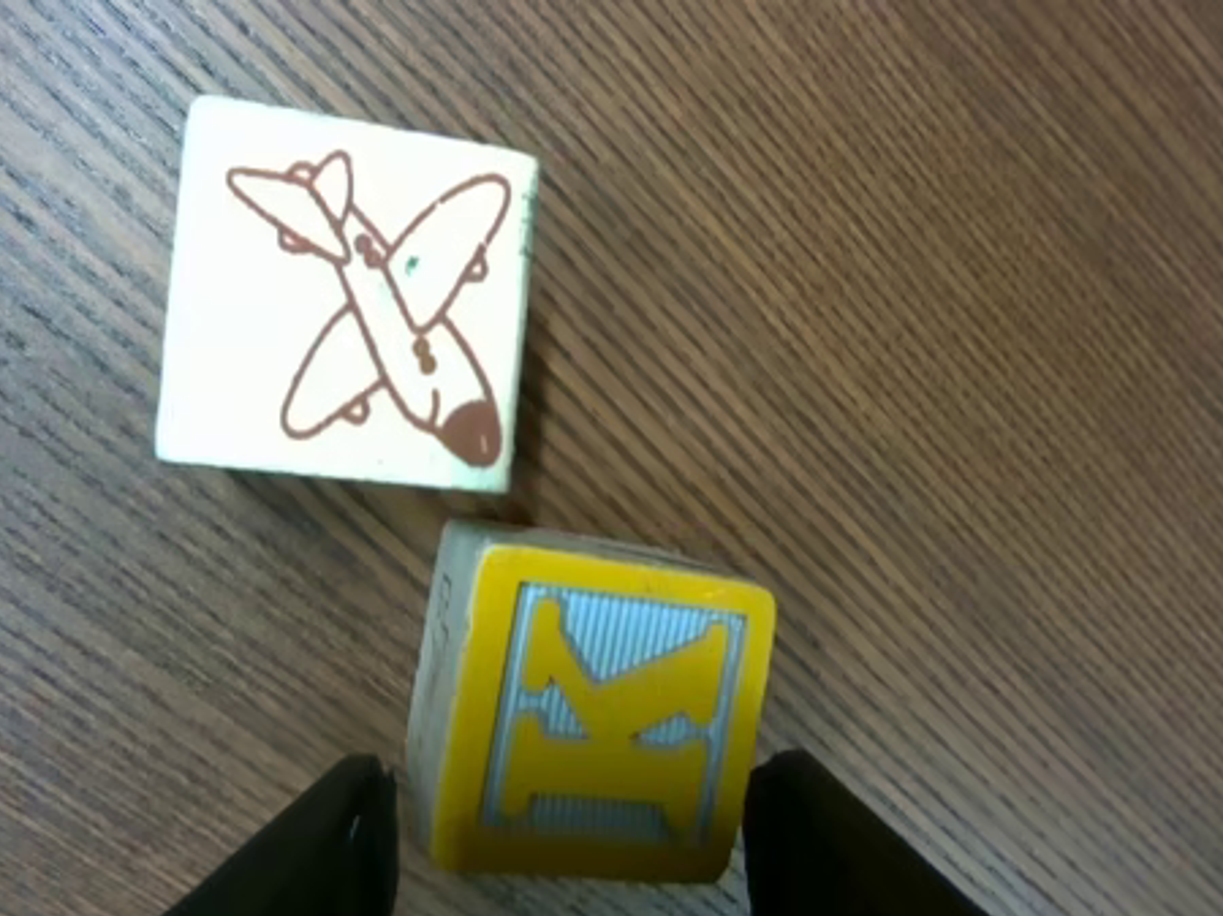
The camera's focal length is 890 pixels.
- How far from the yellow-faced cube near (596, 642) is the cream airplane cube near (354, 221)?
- The distance is about 0.042m.
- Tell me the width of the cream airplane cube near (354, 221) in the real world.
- Probably around 0.029m.
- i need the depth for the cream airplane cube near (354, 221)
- I'd estimate 0.074m.
